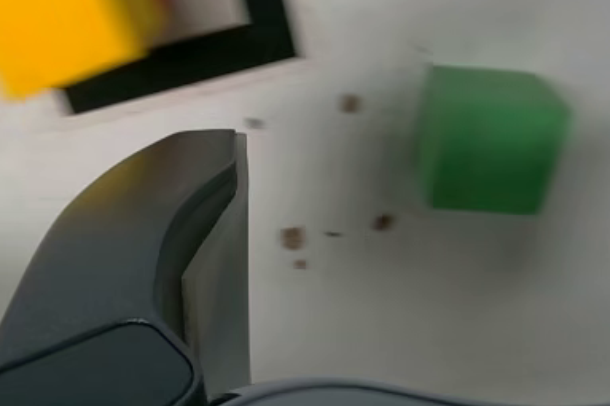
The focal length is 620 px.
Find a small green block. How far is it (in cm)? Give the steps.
Pixel: (492, 126)
Edges: (418, 134), (561, 146)
Size in pixels = sqrt((561 - 418)^2 + (146 - 134)^2) = 144 px
Actual size ≈ 5.0 cm
Depth = focal length * actual size / size in pixels = 620 * 5.0 / 144 = 21.5 cm
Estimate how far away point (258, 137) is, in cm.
26.0
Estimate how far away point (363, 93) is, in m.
0.248
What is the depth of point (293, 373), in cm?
32.4
